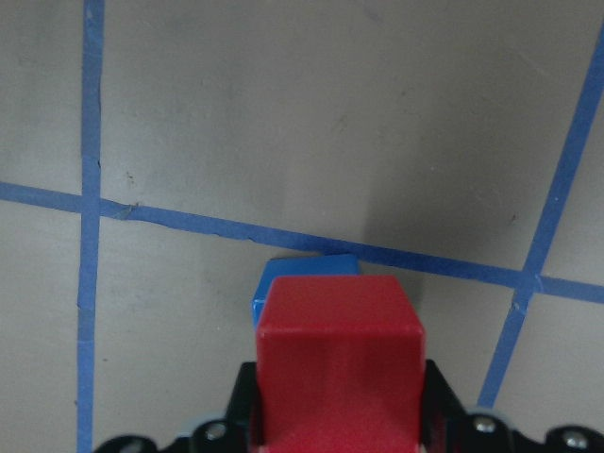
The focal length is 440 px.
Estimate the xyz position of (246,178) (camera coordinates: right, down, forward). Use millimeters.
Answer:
(-32, -23, 226)

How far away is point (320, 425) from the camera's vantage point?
132 millimetres

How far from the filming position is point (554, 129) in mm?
212

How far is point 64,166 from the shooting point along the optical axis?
229mm

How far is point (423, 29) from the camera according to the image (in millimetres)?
202

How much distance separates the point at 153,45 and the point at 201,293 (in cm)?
13.1

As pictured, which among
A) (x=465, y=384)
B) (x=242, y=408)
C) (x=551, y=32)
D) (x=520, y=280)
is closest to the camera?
(x=242, y=408)

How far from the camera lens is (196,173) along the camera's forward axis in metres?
0.227

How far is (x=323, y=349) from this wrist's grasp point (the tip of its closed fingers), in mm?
41

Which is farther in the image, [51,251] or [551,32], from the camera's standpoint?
[51,251]

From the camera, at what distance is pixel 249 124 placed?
21.8cm

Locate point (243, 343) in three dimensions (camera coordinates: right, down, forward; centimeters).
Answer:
(-3.8, 7.0, 25.4)

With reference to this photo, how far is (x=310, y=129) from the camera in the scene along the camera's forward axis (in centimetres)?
21.7

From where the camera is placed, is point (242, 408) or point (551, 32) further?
point (551, 32)

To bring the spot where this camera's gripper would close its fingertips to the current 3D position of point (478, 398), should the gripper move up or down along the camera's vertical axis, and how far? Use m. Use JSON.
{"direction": "down", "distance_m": 0.043}

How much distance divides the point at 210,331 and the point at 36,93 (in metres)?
0.155

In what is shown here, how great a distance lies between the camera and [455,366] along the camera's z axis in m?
0.251

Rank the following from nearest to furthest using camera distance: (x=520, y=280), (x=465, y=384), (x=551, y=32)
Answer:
(x=551, y=32) < (x=520, y=280) < (x=465, y=384)

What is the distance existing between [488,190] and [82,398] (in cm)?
26.9

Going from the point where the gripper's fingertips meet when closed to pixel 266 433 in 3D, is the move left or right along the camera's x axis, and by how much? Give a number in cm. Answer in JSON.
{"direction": "left", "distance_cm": 2.3}

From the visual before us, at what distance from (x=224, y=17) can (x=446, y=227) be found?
0.497 feet

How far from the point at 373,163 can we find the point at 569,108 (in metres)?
0.097

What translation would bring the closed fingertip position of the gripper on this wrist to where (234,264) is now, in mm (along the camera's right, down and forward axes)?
(-51, -37, 81)

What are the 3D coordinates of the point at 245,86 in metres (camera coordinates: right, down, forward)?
(-0.030, -0.067, 0.213)

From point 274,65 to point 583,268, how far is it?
192mm

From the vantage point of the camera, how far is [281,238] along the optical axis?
0.234 m
